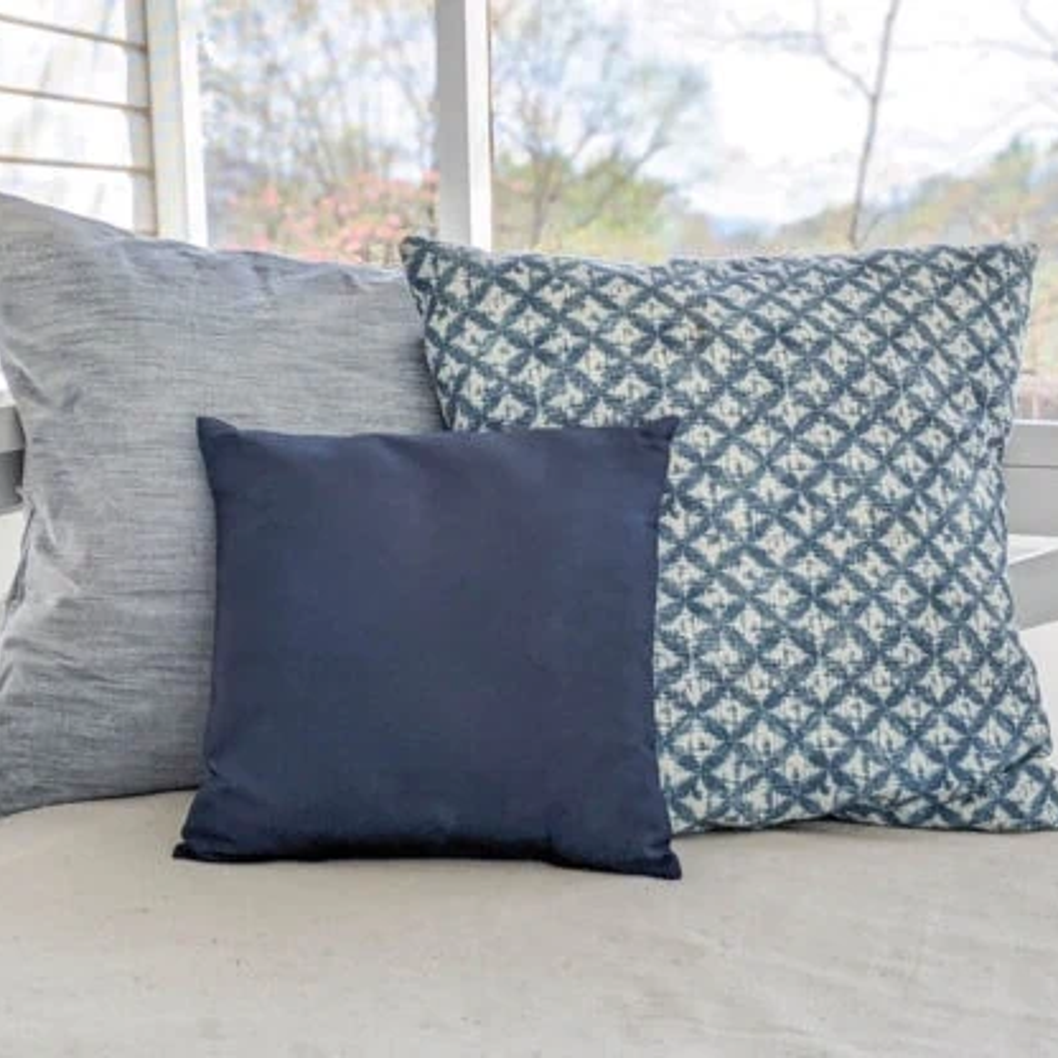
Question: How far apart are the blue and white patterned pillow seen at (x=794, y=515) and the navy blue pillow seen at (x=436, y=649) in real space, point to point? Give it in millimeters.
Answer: ~392 millimeters

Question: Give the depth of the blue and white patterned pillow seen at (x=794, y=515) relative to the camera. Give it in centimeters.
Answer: ~248.9 centimeters

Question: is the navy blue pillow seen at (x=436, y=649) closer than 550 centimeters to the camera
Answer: yep

